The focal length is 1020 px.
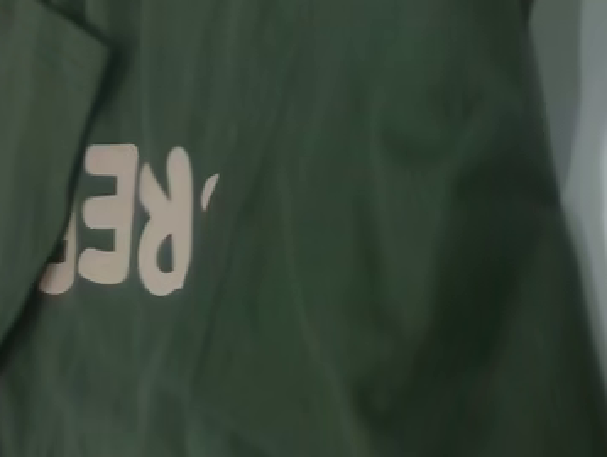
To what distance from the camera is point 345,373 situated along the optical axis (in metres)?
0.264

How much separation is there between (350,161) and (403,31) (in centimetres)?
3.7

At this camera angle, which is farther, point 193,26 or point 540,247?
point 193,26

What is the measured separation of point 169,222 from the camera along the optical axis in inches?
14.37

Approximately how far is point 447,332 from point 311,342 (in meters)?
0.048

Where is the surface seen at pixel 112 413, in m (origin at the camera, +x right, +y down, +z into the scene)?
(-0.073, 0.070, 0.387)

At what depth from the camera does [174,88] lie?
37.0cm

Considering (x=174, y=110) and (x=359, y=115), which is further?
(x=174, y=110)

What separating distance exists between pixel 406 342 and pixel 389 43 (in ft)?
0.259

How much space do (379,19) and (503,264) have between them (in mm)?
77

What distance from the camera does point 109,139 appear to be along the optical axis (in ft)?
1.336

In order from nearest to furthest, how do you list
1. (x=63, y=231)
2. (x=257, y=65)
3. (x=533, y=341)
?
(x=533, y=341) → (x=257, y=65) → (x=63, y=231)

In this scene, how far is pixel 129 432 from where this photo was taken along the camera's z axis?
375 mm

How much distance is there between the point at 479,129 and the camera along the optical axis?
0.250 meters

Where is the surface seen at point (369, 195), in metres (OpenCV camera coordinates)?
(0.017, -0.009, 0.271)

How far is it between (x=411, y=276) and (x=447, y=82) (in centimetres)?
4.9

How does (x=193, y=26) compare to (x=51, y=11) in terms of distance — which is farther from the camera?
(x=51, y=11)

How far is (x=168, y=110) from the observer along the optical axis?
0.373 metres

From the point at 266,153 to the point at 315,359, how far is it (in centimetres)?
6.9

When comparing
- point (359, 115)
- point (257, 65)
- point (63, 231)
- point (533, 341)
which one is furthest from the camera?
point (63, 231)

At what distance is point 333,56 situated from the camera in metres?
0.286

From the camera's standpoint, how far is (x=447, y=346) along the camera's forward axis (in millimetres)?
245

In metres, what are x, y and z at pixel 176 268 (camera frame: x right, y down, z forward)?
(-0.044, 0.014, 0.358)
